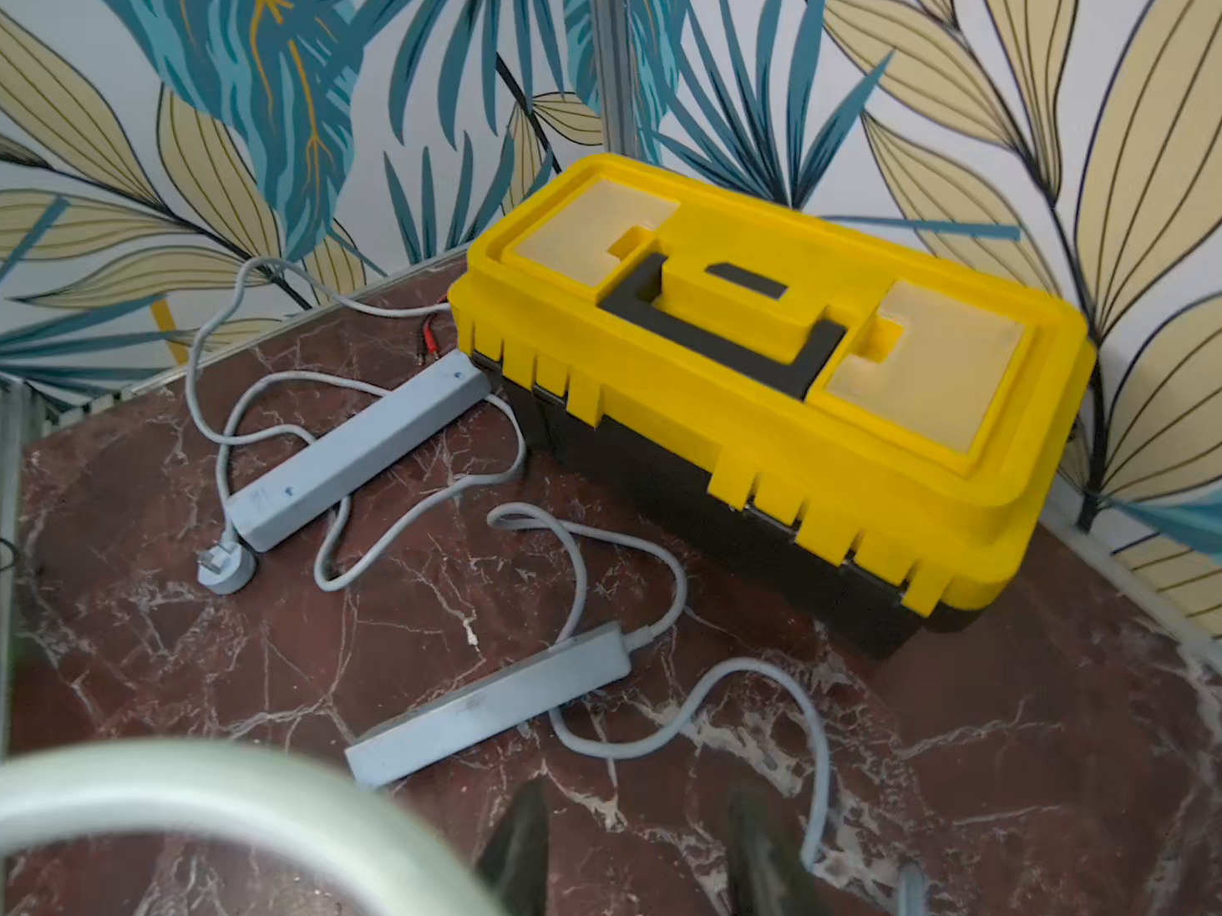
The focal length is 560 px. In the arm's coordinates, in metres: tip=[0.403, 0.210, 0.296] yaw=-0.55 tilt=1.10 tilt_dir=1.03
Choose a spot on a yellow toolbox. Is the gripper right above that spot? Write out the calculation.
Yellow toolbox: at (756, 380)
Going straight down, the gripper lands at: (643, 891)
Gap right in the image ≈ 0.058 m
Gap up in the image ≈ 0.193 m
Image right, in the arm's axes = (cos(yaw), sin(yaw)) = (cos(-0.55), sin(-0.55)) = (0.853, -0.523)
Image up, in the arm's axes = (-sin(yaw), cos(yaw)) = (0.523, 0.853)
Move = gap right × image right + gap up × image up = 0.058 × (0.853, -0.523) + 0.193 × (0.523, 0.853) = (0.150, 0.134) m
Target = tip + move = (0.403, 0.210) + (0.150, 0.134) = (0.553, 0.344) m
Length of the move = √(0.150² + 0.134²) = 0.201 m
Lined up (within 0.02 m)? 0.201 ≥ 0.02, so no
